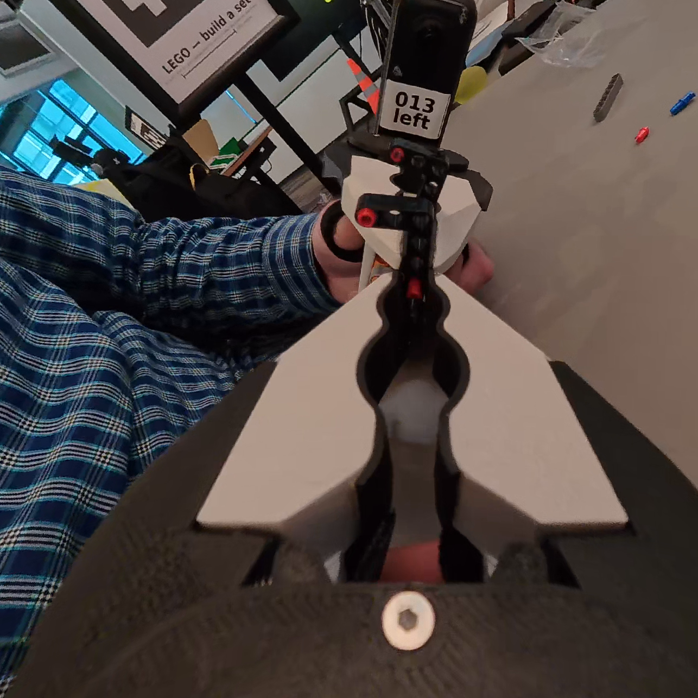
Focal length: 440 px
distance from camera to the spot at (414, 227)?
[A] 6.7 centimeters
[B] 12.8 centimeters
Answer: B
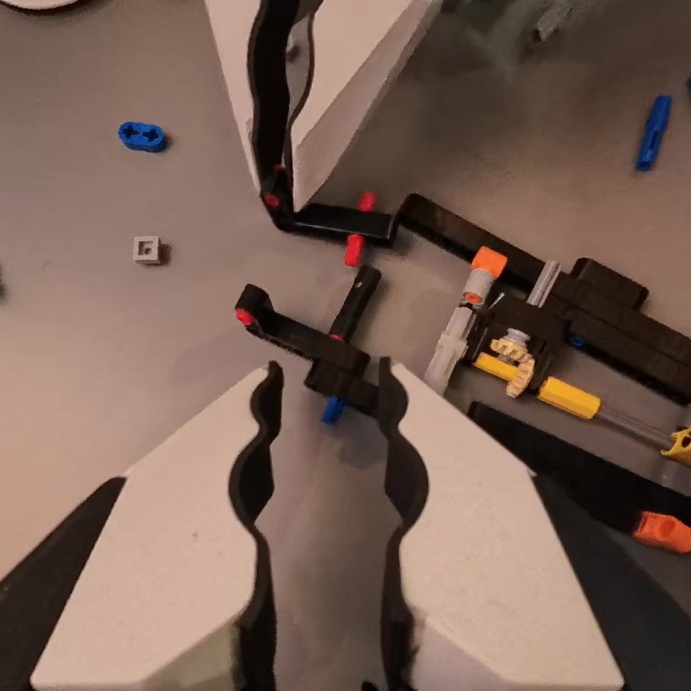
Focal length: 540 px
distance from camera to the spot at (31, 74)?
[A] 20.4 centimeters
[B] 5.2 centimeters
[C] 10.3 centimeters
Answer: A
